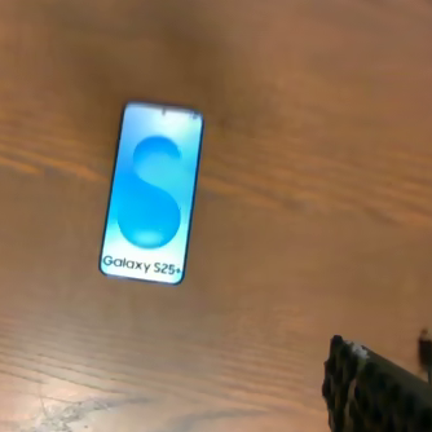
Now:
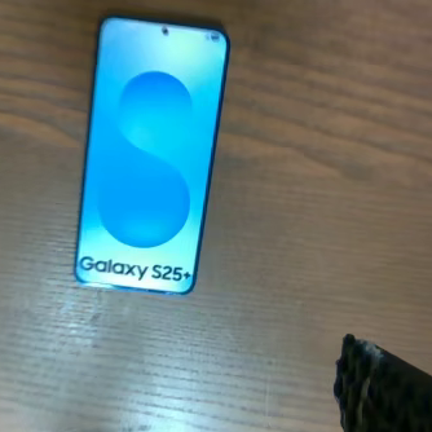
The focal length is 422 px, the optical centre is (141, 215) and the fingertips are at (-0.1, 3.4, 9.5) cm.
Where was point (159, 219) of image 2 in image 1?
[159, 229]
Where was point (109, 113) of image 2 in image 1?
[127, 160]
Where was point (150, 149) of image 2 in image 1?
[154, 183]
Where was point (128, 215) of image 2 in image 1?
[139, 225]
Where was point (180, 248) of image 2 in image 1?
[173, 250]
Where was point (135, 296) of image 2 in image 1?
[140, 286]
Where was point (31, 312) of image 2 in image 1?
[64, 297]
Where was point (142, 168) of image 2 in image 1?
[148, 195]
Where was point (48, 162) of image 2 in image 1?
[85, 191]
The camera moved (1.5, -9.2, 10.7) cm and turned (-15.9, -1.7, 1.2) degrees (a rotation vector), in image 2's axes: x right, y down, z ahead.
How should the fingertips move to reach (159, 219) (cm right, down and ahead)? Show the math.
In image 1: (159, 229)
Lens distortion: small
Without the rotation = (159, 229) rotated by (15.9, 1.7, -1.2) degrees = (171, 109)
Shift in y = 109 - 219 = -110 px
Pixels from centre = 109 - 215 = -106 px
Depth = (focal length * move down - pixels from centre * move ahead) / shift = (422 * (-9.2) - (-106) * 10.7) / (-110) = (-3882.4 - (-1134.2)) / (-110) = -2748.2 / (-110) = 25.0 cm
Right of the camera = (x - centre x) * depth / focal length = (159 - 141) * 25.0 / 422 = 1.1 cm
Down from the camera = (y - centre y) * depth / focal length = (219 - 215) * 25.0 / 422 = 0.2 cm
From the fingertips = (right, down, depth) - fingertips = (1.1, 0.2, 25.0) - (-0.1, 3.4, 9.5) = (1.2, -3.2, 15.5) cm
Would closing now pinch that exact spot? no
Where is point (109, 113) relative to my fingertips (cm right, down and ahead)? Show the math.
In image 1: (127, 160)
Lens distortion: small
Without the rotation = (127, 160) rotated by (15.9, 1.7, -1.2) degrees = (136, 33)
Shift in y = 33 - 113 = -80 px
Pixels from centre = 33 - 215 = -182 px
Depth = (focal length * move down - pixels from centre * move ahead) / shift = (422 * (-9.2) - (-182) * 10.7) / (-80) = (-3882.4 - (-1947.4)) / (-80) = -1935 / (-80) = 24.2 cm
Right of the camera = (x - centre x) * depth / focal length = (109 - 141) * 24.2 / 422 = -1.8 cm
Down from the camera = (y - centre y) * depth / focal length = (113 - 215) * 24.2 / 422 = -5.8 cm
From the fingertips = (right, down, depth) - fingertips = (-1.8, -5.8, 24.2) - (-0.1, 3.4, 9.5) = (-1.7, -9.2, 14.7) cm
Would closing now pinch that exact spot? no
